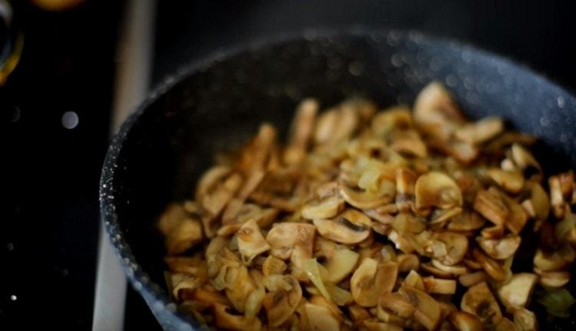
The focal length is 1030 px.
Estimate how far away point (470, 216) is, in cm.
46.5
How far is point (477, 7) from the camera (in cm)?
69.4
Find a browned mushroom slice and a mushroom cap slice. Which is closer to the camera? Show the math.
Browned mushroom slice: pixel (301, 131), depth ≈ 55.7 cm
Mushroom cap slice: pixel (345, 227), depth ≈ 45.5 cm
Compare the depths: 45.5 < 55.7
Answer: mushroom cap slice
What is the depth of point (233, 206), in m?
0.490
